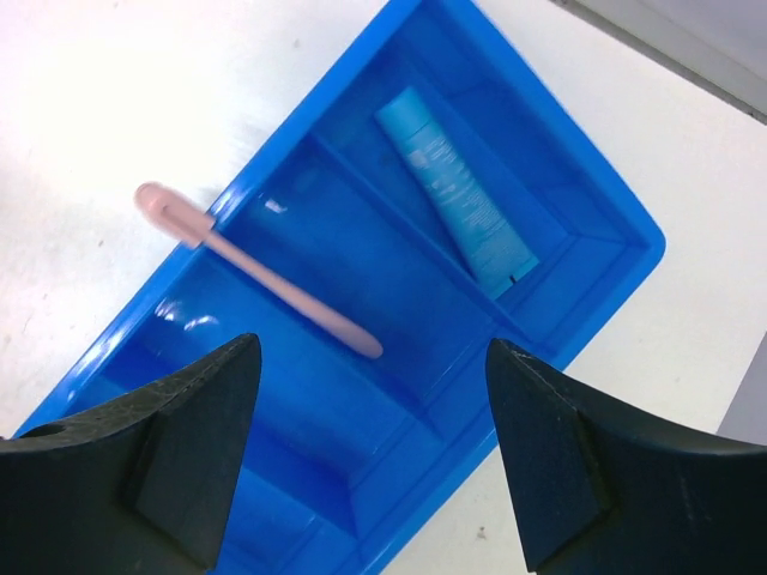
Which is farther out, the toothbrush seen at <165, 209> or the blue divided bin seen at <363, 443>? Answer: the blue divided bin
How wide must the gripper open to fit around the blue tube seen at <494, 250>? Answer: about 1.2 inches
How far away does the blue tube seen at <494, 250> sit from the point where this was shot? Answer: about 12.3 inches
